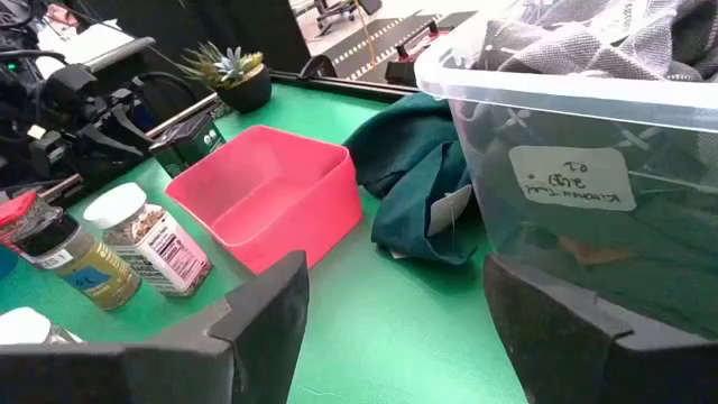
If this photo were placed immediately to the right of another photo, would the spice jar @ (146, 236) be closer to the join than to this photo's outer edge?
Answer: Yes
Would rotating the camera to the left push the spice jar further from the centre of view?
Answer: No
